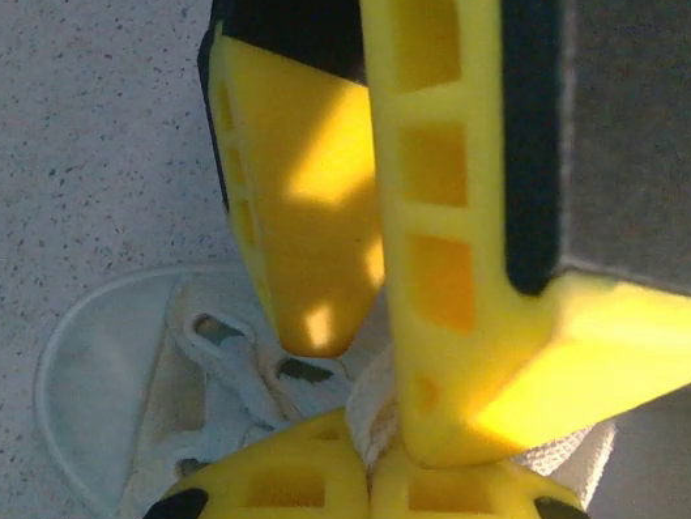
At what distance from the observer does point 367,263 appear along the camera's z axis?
0.361 ft

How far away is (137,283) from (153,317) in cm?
1.5

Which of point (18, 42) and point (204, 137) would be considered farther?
point (18, 42)

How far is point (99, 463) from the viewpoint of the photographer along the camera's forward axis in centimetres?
14.2

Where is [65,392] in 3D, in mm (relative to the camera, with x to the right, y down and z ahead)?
(-80, 38, 148)

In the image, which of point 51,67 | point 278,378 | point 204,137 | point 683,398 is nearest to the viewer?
point 683,398

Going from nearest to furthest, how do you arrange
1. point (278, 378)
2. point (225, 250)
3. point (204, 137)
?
point (278, 378) → point (225, 250) → point (204, 137)

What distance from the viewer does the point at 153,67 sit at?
264mm

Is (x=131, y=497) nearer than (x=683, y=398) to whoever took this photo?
No

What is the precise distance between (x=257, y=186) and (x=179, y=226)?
5.42 inches

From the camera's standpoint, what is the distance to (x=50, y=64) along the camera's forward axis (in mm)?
283

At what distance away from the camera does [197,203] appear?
22.6 centimetres

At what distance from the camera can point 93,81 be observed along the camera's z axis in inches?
10.63

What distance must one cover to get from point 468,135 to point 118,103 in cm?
26.0

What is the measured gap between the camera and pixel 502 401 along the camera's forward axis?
0.156ft

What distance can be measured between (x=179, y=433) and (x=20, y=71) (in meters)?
0.25

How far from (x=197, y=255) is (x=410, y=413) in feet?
0.56

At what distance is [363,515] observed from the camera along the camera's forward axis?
6.1cm

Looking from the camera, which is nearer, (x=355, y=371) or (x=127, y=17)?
(x=355, y=371)

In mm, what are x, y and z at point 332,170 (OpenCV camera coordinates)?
(-3, -18, 104)

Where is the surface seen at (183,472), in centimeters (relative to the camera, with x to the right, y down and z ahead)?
(-4.3, 5.6, 13.5)

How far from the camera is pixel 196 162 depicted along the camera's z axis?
0.23 metres

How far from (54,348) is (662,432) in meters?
0.16
